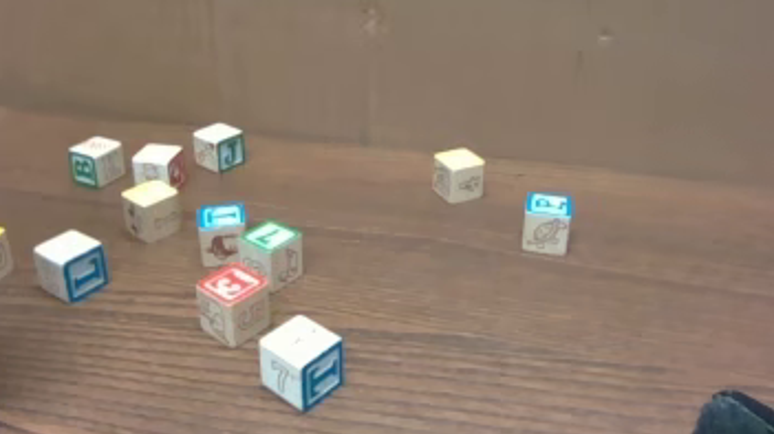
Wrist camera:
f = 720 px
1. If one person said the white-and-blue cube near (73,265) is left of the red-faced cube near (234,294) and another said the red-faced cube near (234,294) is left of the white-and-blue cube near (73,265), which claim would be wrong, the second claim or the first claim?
the second claim
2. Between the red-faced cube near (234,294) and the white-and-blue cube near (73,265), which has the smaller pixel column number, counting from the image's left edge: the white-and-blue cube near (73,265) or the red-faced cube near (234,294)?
the white-and-blue cube
